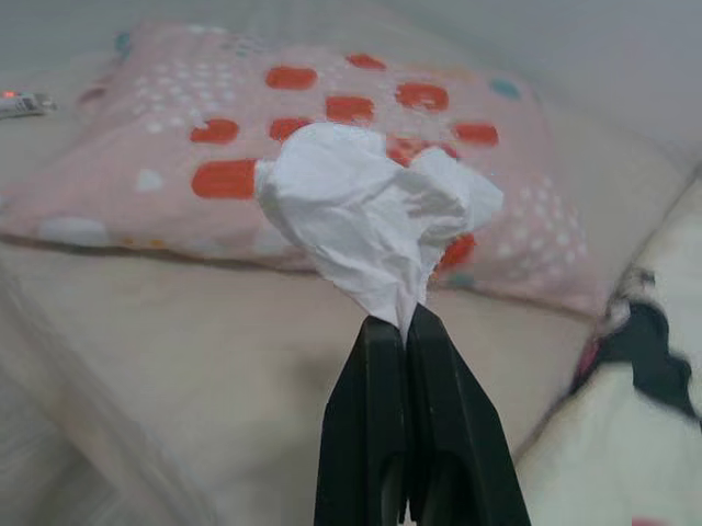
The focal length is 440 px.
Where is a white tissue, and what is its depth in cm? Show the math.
Location: (374, 221)
Endpoints: (284, 144), (441, 257)
Size in pixels = sqrt((441 - 284)^2 + (257 - 144)^2) = 193 px
Real size ≈ 4.8 cm
Distance from the camera = focal length * real size / size in pixels = 440 * 4.8 / 193 = 10.9 cm
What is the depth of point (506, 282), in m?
0.481
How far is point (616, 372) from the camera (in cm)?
41.2
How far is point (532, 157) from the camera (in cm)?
49.4
